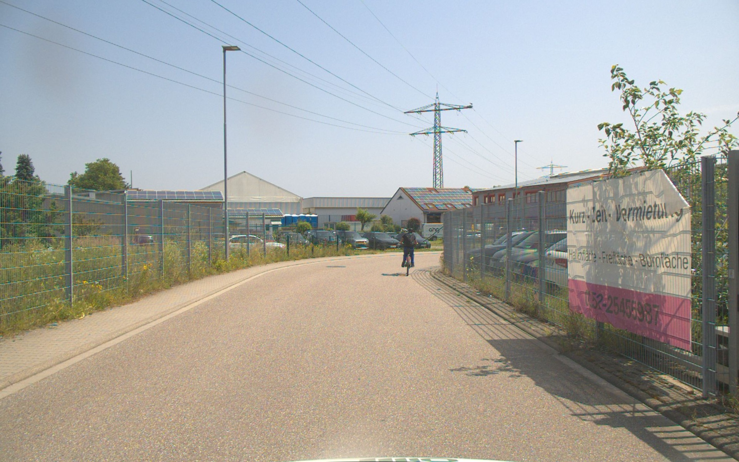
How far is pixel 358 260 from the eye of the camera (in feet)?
100.0

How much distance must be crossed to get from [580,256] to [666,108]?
2.34 meters

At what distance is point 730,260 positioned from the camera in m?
6.70

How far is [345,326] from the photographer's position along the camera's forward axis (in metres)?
9.80

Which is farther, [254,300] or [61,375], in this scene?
[254,300]

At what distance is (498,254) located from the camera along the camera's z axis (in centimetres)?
1412

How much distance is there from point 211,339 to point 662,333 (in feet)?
18.4

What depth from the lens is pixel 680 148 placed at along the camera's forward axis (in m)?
7.39

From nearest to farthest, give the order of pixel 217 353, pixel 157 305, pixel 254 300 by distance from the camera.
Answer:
pixel 217 353 < pixel 157 305 < pixel 254 300

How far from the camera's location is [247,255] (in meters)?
25.2

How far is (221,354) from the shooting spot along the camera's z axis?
746cm

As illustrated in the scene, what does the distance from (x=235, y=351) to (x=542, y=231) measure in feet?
18.3

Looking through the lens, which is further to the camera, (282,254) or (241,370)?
(282,254)

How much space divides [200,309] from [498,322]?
5.43m

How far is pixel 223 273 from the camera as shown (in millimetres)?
20101

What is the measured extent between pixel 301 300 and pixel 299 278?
6.13 m

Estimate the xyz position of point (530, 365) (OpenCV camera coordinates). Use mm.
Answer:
(1791, 1512, 7156)

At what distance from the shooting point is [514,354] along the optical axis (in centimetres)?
772

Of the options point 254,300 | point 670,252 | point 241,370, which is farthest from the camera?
point 254,300

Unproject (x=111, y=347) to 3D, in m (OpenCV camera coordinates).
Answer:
(-3.32, 1.44, 7.81)

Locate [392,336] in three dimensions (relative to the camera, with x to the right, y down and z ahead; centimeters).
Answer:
(24, 149, 888)

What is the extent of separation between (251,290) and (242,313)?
413 centimetres
